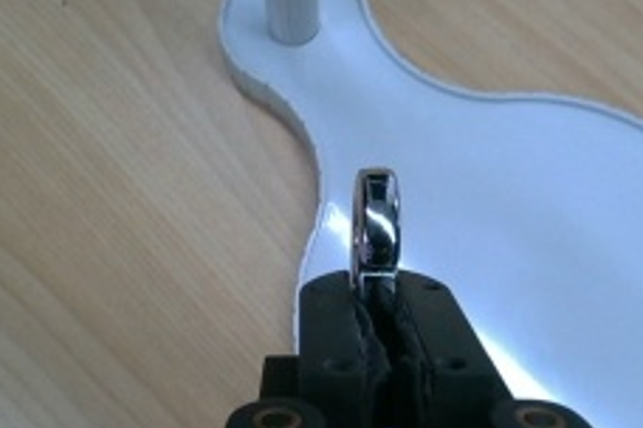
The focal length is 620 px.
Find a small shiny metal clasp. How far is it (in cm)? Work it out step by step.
Position in the image: (379, 201)
Edges: (375, 170), (375, 280)
Span in pixels = 280 - 170 = 110 px
Actual span ≈ 1.9 cm
Depth = focal length · actual span / span in pixels = 620 · 1.9 / 110 = 10.7 cm
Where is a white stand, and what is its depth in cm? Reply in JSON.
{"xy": [590, 237], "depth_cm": 21.6}
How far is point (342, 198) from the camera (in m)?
0.221
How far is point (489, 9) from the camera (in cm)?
24.9
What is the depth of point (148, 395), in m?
0.220
